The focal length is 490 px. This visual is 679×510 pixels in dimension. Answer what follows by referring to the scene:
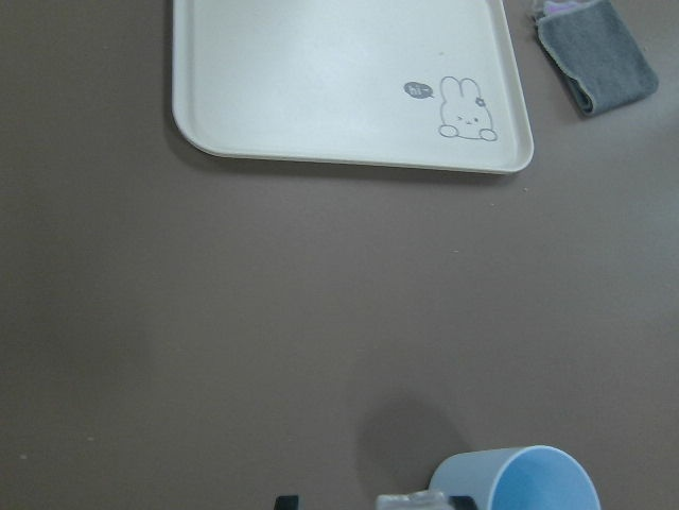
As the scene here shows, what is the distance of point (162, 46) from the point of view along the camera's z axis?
0.361 metres

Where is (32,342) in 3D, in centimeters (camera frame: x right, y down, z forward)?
(-17.5, 4.8, 28.1)

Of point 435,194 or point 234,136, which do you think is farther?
point 435,194

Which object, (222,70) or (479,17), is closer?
(222,70)

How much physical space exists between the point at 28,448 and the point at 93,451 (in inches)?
1.30

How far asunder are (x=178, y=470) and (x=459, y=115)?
35.3 cm

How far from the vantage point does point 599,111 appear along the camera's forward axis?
495 millimetres

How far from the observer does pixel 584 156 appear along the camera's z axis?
480 mm

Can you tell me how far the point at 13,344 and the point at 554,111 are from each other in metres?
0.485

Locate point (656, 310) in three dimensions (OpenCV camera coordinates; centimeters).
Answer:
(29.2, 4.9, 45.4)

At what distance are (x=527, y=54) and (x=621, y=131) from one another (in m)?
0.127

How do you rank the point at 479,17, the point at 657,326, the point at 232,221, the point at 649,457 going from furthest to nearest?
the point at 479,17 > the point at 657,326 > the point at 649,457 > the point at 232,221

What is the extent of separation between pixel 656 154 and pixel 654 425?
27.9cm

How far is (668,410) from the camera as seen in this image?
425 millimetres

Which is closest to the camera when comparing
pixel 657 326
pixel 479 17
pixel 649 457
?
pixel 649 457

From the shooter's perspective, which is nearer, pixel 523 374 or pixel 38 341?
pixel 38 341

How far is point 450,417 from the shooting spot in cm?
35.5

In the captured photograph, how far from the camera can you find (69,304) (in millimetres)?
292

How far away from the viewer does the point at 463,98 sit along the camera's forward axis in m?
0.445

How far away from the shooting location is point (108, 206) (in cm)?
31.6

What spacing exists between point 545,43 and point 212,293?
41.7 centimetres

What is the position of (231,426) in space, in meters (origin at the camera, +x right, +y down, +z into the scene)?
(-0.067, 0.104, 0.304)

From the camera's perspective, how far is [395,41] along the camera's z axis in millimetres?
436
